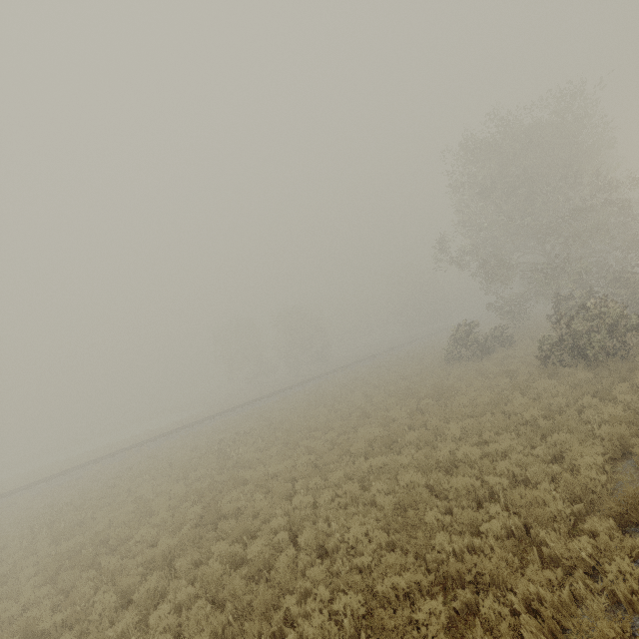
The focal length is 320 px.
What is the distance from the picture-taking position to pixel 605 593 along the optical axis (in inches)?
175

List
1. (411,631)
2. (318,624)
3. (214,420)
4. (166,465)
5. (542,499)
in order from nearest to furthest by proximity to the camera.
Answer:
(411,631) < (318,624) < (542,499) < (166,465) < (214,420)

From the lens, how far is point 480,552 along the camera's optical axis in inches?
221

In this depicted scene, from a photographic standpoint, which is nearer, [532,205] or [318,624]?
[318,624]

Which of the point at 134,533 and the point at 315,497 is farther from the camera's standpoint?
the point at 134,533

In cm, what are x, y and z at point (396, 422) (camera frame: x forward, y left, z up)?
(1420, -344, -459)

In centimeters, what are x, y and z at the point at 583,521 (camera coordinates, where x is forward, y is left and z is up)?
(623, -515, -394)

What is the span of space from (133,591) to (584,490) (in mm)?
10852

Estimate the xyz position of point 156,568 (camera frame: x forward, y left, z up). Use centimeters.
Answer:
(867, 443, -676)

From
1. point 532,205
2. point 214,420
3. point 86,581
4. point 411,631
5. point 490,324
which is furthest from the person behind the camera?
point 490,324

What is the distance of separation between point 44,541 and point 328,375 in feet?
95.6

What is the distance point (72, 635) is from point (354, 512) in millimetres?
6741

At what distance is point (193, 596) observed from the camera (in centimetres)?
704

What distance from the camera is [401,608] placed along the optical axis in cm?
543

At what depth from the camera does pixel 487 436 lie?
10305 millimetres

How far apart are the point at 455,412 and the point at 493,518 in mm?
6025

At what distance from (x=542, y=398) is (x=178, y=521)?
14.0 meters

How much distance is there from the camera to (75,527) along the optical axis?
1368cm

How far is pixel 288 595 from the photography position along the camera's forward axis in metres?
6.18

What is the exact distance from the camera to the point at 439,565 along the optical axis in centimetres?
614

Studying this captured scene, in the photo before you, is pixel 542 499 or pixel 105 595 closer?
pixel 542 499
